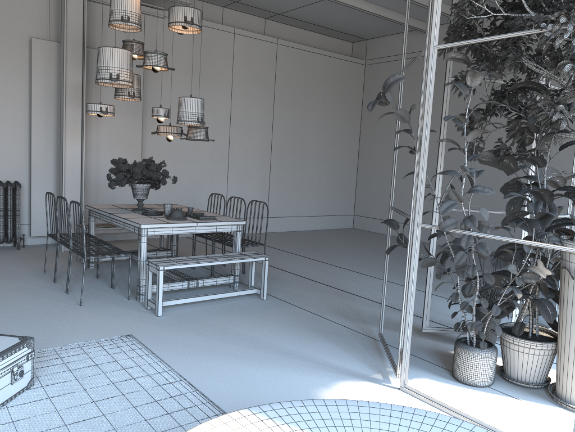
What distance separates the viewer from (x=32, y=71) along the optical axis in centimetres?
709

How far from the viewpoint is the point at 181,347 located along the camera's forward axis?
12.8 feet

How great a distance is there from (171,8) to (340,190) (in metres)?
6.39

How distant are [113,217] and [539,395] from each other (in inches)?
170

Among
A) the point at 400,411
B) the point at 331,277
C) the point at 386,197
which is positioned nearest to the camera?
the point at 400,411

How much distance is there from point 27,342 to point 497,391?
122 inches

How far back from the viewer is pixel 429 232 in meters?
10.1

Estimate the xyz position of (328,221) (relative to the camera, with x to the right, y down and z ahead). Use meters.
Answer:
(0.94, 0.13, 11.29)

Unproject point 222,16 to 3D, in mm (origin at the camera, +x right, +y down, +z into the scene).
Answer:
(-1250, -3815, 9516)

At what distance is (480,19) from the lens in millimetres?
9142

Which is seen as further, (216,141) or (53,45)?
(216,141)

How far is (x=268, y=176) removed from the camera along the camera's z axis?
10.1 metres

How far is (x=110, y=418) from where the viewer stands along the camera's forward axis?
279cm

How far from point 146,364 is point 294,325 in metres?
1.49

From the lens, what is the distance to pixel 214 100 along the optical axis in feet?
29.9

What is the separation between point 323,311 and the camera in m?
5.06

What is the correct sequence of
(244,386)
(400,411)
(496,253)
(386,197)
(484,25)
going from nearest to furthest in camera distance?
1. (400,411)
2. (244,386)
3. (496,253)
4. (484,25)
5. (386,197)

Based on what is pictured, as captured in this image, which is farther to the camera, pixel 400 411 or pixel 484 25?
pixel 484 25

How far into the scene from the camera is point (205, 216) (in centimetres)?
550

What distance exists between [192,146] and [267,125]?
1.69m

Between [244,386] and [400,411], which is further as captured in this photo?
[244,386]

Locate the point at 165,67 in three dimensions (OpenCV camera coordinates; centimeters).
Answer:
(-133, -162, 544)

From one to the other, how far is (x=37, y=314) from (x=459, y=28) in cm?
429
